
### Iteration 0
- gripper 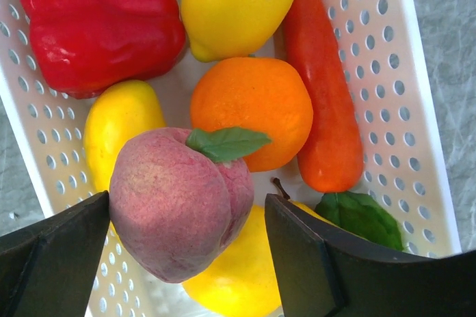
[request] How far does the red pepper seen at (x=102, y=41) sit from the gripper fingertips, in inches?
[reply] 3.9 in
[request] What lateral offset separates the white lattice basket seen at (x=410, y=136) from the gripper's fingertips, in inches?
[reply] Right by 4.9 in

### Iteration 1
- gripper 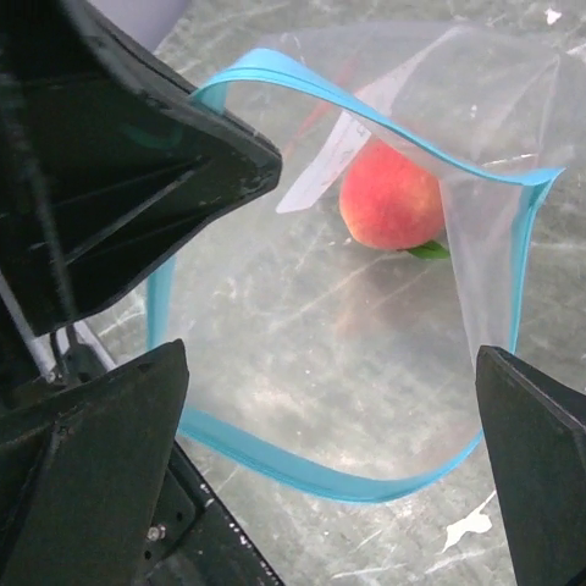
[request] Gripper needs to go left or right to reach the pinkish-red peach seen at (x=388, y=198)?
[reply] Right

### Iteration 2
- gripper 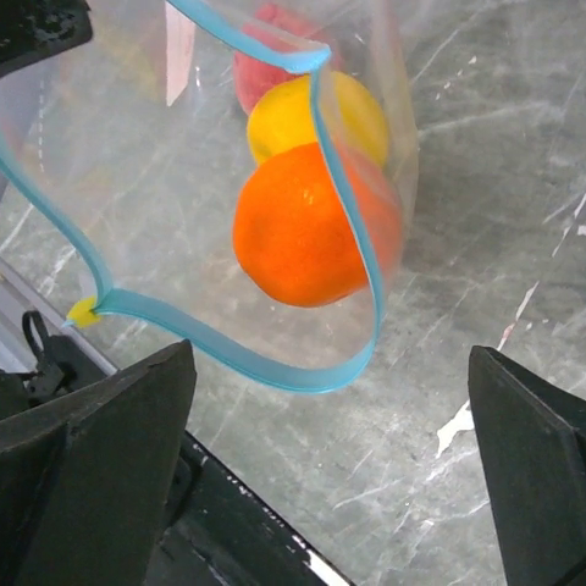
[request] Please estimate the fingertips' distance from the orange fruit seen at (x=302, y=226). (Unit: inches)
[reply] 2.9 in
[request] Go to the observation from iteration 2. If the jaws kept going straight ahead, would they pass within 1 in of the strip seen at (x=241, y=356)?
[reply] No
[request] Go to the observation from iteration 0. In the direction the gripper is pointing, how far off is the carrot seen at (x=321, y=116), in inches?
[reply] 2.7 in
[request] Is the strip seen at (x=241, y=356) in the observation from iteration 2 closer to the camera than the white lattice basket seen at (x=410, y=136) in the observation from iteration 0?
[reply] No
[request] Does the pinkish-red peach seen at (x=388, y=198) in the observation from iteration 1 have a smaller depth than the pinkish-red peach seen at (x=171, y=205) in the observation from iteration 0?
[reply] No
